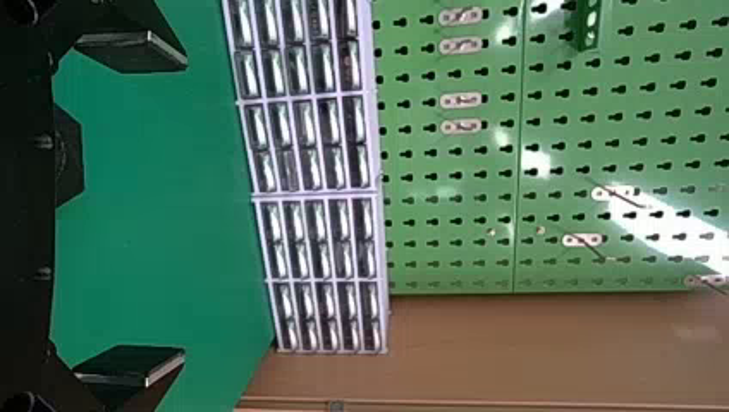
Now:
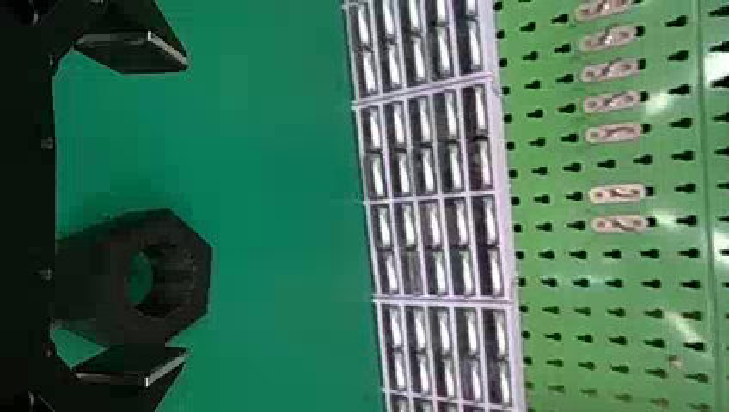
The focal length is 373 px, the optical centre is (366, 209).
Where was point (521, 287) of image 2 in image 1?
[385, 183]
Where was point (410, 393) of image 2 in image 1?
[290, 279]
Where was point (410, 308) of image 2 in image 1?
[287, 203]
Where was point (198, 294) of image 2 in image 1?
[72, 171]
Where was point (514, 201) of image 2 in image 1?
[380, 106]
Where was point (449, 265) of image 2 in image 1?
[322, 162]
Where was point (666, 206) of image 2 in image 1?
[494, 111]
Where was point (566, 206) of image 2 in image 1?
[422, 111]
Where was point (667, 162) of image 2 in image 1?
[498, 74]
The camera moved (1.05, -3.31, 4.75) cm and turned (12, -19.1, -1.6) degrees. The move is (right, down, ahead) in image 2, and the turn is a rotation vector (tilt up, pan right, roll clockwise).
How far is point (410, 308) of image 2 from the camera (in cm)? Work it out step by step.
Same point in image 1: (287, 203)
Lens distortion: small
Without the rotation = (287, 203) rotated by (-12, 19.1, 1.6) degrees = (412, 282)
Parallax in y = 282 - 308 = -26 px
Pixels from centre = 282 - 209 = 73 px
Depth = (focal length * move down - pixels from centre * move ahead) / parallax = (373 * (-3.31) - 73 * 4.75) / (-26) = (-1234.63 - 346.75) / (-26) = -1581.38 / (-26) = 60.8 cm
